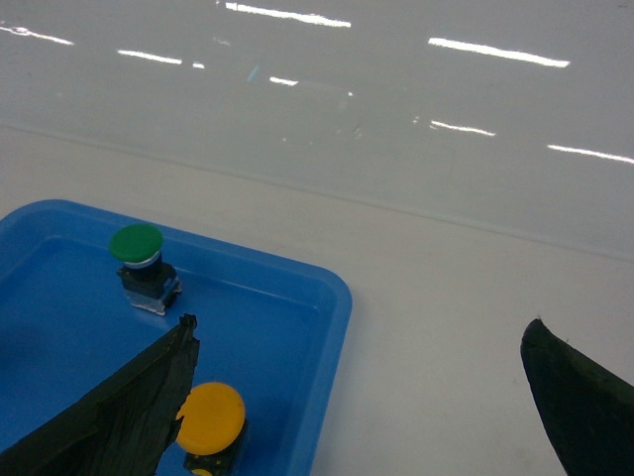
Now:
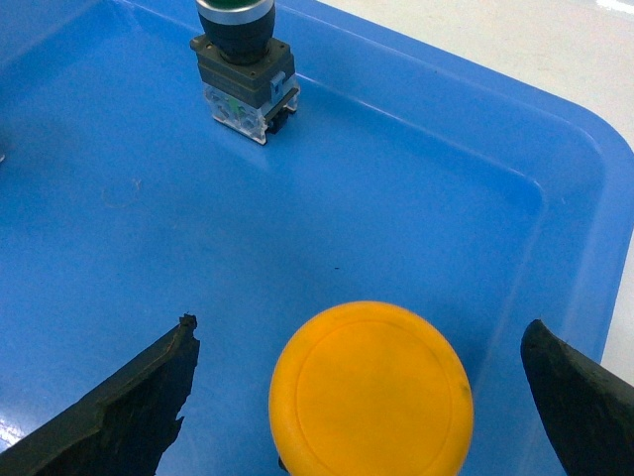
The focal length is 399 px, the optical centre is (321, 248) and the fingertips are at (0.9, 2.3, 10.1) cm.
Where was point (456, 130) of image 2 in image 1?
[272, 288]
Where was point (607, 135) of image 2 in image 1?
[335, 279]
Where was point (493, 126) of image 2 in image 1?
[288, 283]
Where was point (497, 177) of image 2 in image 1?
[297, 308]
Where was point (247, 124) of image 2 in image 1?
[152, 306]
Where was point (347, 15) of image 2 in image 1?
[202, 237]
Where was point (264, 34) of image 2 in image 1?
[156, 266]
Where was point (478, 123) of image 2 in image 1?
[282, 283]
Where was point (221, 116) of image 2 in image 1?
[136, 303]
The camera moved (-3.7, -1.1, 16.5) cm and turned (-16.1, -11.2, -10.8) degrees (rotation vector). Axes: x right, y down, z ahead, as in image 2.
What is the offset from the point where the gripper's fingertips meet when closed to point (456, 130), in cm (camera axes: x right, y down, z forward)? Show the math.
In image 1: (272, 288)
Lens distortion: small
Corrected for the turn = (272, 288) rotated by (16.1, 11.2, 10.8) degrees = (354, 173)
Shift in x = 354 - 456 = -102 px
Pixels from centre = 354 - 321 = 33 px
Depth = (focal length * move right - pixels from centre * move ahead) / shift = (399 * (-3.7) - 33 * 16.5) / (-102) = (-1476.3 - 544.5) / (-102) = -2020.8 / (-102) = 19.8 cm
Right of the camera = (x - centre x) * depth / focal length = (456 - 321) * 19.8 / 399 = 6.7 cm
Down from the camera = (y - centre y) * depth / focal length = (130 - 248) * 19.8 / 399 = -5.9 cm
Offset = (right, down, depth) - fingertips = (6.7, -5.9, 19.8) - (0.9, 2.3, 10.1) = (5.8, -8.2, 9.7) cm
Would the fingertips close on that exact spot? no
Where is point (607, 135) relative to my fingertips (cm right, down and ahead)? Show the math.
In image 1: (335, 279)
Lens distortion: small
Corrected for the turn = (335, 279) rotated by (16.1, 11.2, 10.8) degrees = (420, 175)
Shift in x = 420 - 607 = -187 px
Pixels from centre = 420 - 321 = 99 px
Depth = (focal length * move right - pixels from centre * move ahead) / shift = (399 * (-3.7) - 99 * 16.5) / (-187) = (-1476.3 - 1633.5) / (-187) = -3109.8 / (-187) = 16.6 cm
Right of the camera ~ 12.1 cm
Down from the camera ~ -4.8 cm
Offset = (right, down, depth) - fingertips = (12.1, -4.8, 16.6) - (0.9, 2.3, 10.1) = (11.2, -7.1, 6.5) cm
Would the fingertips close on that exact spot? no
